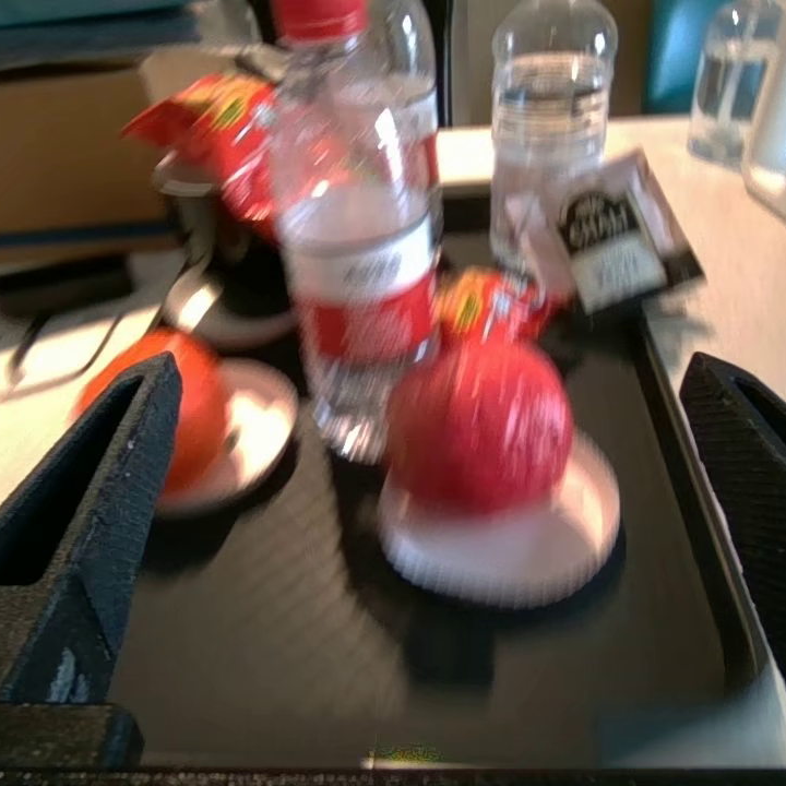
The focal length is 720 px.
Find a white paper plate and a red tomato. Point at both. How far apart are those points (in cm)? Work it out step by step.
White paper plate: at (512, 560), depth ≈ 32.0 cm
Red tomato: at (478, 402), depth ≈ 28.3 cm
Difference across the image ≈ 7.5 cm
Depth difference = 32.0 − 28.3 = 3.7 cm
Straight-line distance = √(difference across the image² + depth difference²) = √(7.5² + 3.7²) = 8.4 cm
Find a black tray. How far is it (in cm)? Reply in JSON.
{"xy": [299, 664], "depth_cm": 29.6}
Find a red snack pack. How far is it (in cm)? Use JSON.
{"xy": [202, 123], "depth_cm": 44.2}
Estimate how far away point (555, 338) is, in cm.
44.8
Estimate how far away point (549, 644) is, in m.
0.296
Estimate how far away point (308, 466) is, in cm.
38.4
